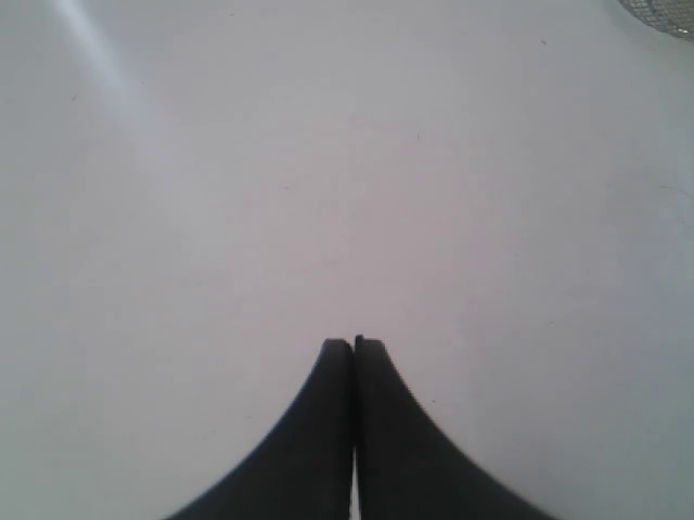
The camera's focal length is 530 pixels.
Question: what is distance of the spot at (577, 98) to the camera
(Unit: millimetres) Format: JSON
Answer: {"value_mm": 327}

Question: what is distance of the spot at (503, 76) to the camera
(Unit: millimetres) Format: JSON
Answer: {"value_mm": 355}

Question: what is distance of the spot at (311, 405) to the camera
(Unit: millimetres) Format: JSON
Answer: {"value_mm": 87}

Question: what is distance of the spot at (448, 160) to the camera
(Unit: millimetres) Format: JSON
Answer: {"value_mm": 312}

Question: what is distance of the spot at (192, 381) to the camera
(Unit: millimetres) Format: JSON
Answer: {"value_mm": 247}

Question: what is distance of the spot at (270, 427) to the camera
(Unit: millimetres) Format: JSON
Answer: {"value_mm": 226}

